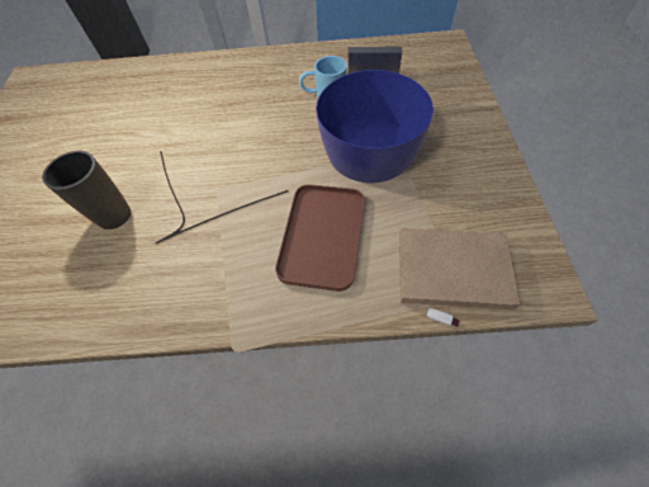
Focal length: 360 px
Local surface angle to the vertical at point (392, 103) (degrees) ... 10 degrees
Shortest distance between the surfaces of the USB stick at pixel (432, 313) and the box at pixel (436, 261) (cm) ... 0.8 centimetres
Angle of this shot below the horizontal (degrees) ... 60 degrees
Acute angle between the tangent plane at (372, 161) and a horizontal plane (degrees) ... 83 degrees
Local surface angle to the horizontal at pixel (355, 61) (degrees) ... 90 degrees
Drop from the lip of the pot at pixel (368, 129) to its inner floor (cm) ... 11.3 centimetres
